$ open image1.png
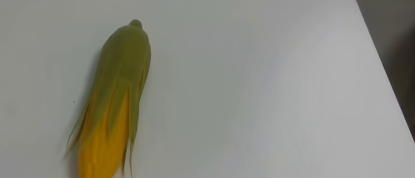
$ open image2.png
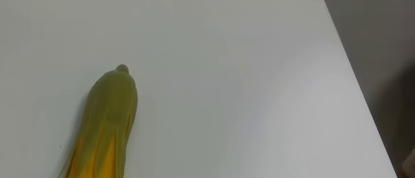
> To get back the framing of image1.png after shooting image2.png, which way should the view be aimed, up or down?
down
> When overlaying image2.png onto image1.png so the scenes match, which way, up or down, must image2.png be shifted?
up
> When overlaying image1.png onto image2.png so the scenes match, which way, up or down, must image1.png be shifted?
down
